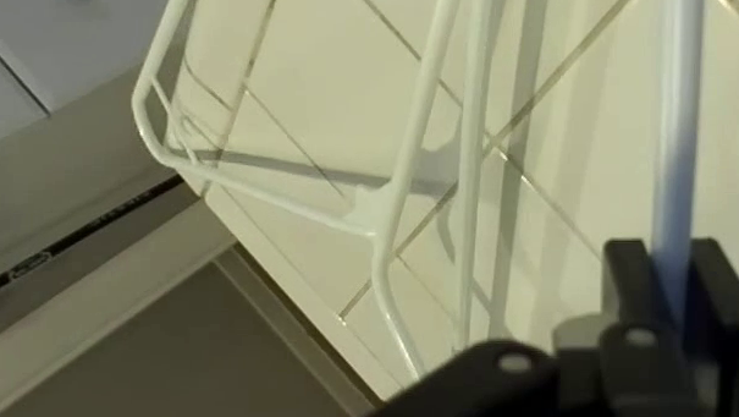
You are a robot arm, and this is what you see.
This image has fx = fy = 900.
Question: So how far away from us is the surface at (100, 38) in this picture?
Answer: 1.47 meters.

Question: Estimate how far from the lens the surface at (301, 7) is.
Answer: 0.36 meters.

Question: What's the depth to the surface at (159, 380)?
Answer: 3.02 meters.

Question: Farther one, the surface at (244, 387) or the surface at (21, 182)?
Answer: The surface at (244, 387).

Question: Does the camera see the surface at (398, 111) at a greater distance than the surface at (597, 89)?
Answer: Yes.

